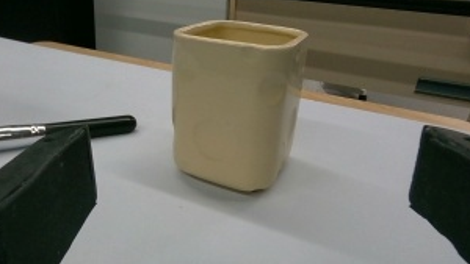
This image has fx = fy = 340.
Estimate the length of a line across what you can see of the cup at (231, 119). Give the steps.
Physical span ≈ 13.0 cm
Edges: (224, 185), (242, 22)
Span in the image = √((242 − 224)² + (185 − 22)²) = 164 px
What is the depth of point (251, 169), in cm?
23.1
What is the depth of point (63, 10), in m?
1.493
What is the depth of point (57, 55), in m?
0.556
